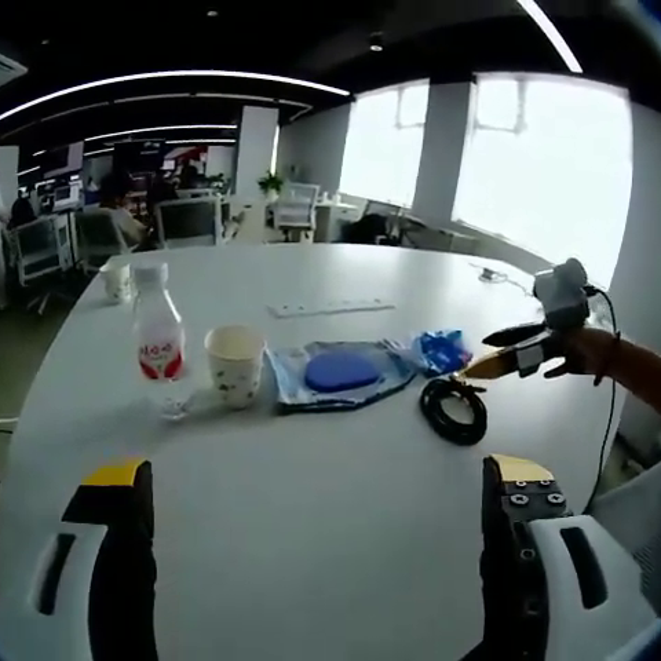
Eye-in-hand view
I'd like to know the width of the paper cup near <234, 347>. Use centimetres. Leave out the unit. 5.7
Now determine: the bottle or the paper cup near <234, 347>, which is farther from the camera? paper cup
Longest visible extent of the paper cup near <234, 347>? Use centimetres. Leave out the unit. 9.7
